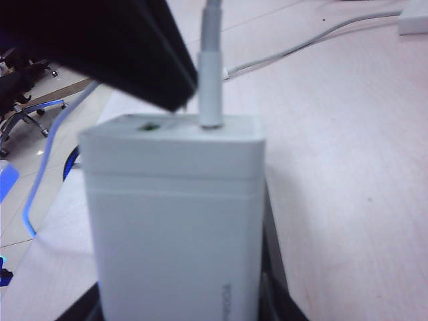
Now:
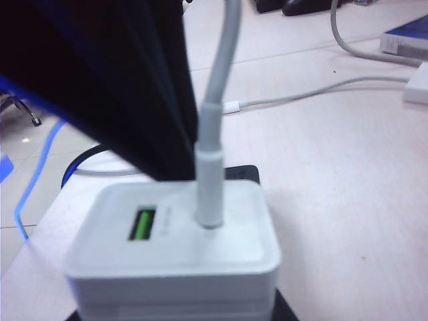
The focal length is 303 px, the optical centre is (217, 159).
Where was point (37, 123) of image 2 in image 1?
[47, 134]
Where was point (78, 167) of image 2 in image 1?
[75, 161]
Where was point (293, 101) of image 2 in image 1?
[283, 57]
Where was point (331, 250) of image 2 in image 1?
[334, 197]
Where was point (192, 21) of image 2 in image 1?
[175, 0]
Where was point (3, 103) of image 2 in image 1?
[10, 121]
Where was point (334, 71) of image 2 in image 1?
[323, 19]
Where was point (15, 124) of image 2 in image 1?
[27, 139]
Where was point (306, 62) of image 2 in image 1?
[294, 16]
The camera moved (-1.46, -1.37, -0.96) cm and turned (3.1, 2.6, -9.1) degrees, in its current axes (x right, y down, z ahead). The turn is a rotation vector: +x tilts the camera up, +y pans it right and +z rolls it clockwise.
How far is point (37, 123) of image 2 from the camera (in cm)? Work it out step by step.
Match in image 1: (47, 134)
Lens distortion: small
Without the rotation = (47, 134) rotated by (-3.1, -2.6, 9.1) degrees = (34, 122)
Parallax in x = 34 - 37 = -3 px, too small to triangulate
Depth ~ 253.0 cm
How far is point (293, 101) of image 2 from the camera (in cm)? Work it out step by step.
Match in image 1: (283, 57)
Lens distortion: small
Without the rotation = (283, 57) rotated by (-3.1, -2.6, 9.1) degrees = (281, 86)
Parallax in y = 86 - 101 = -15 px
Pixels from centre = 86 - 159 = -73 px
Depth = (focal length * move down - pixels from centre * move ahead) / parallax = (303 * (-1.37) - (-73) * (-0.96)) / (-15) = (-415.11 - 70.08) / (-15) = -485.19 / (-15) = 32.3 cm
